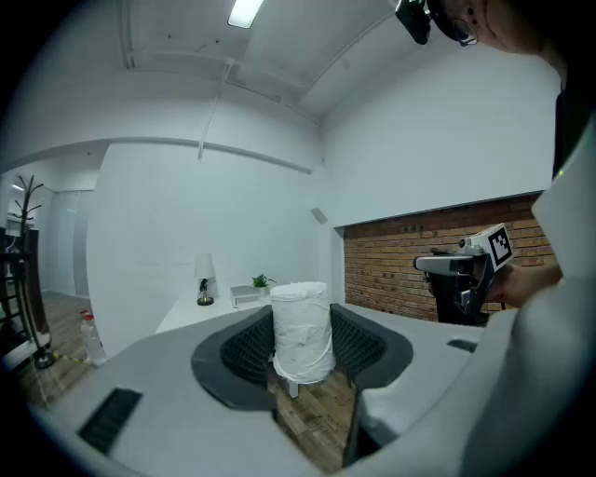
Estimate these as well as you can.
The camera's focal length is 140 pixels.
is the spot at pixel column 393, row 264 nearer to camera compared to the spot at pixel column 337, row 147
Yes

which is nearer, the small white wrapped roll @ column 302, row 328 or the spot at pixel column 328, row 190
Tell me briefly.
The nearer one is the small white wrapped roll @ column 302, row 328.

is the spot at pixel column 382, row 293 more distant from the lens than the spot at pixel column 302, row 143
No

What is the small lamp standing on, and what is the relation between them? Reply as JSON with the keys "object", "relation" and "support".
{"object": "lamp", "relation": "on", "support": "white table"}

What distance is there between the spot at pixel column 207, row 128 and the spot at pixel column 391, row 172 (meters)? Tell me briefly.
That's roughly 1.744 m.

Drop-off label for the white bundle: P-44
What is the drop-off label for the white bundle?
The drop-off label for the white bundle is P-44.

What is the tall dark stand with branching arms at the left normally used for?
It is normally used for hanging coats and hats.

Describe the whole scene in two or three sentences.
A gripper with dark ribbed fingers is at a white cylindrical bundle in a room with white walls and a brick-patterned section on the right. Behind it is a white table with furnishings on it, and a coat stand is off to the left. A person at the right edge is holding another device with a black-and-white square marker on it.

